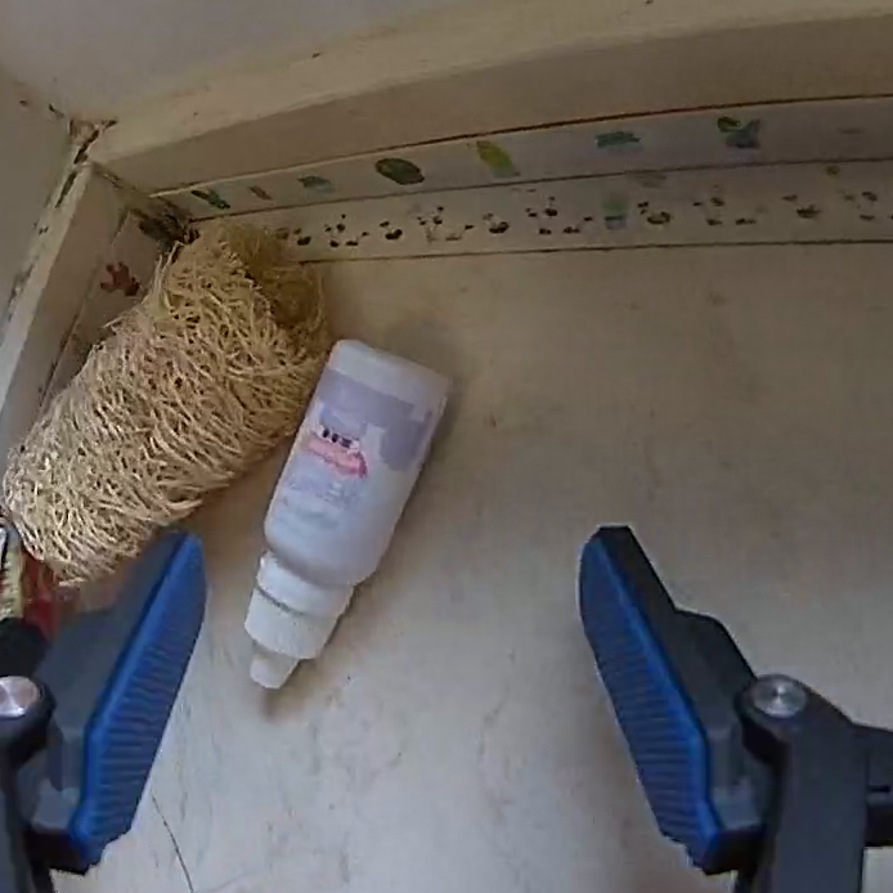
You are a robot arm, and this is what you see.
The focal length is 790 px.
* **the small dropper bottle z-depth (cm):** 14
